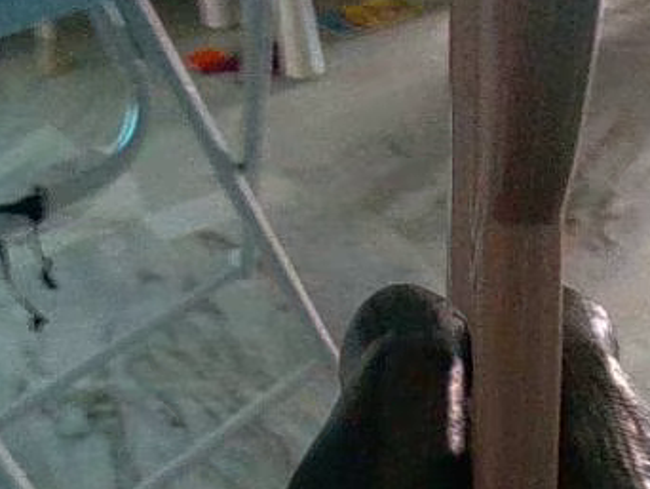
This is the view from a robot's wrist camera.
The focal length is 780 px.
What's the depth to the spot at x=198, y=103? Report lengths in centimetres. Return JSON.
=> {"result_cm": 76.4}
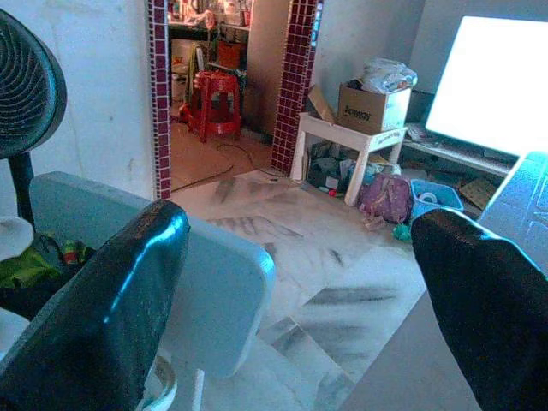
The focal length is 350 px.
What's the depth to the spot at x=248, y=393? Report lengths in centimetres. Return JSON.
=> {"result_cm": 85.8}
